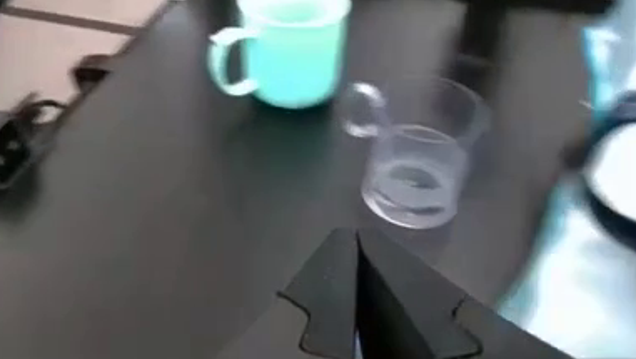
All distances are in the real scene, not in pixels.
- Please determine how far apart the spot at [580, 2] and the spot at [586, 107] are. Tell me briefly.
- Straight line: 19.5 centimetres.
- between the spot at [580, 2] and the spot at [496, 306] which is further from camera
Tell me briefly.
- The spot at [580, 2] is the more distant one.
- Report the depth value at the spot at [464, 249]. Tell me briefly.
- Around 38.1 centimetres.
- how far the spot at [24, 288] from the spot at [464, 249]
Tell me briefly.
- approx 29.5 centimetres
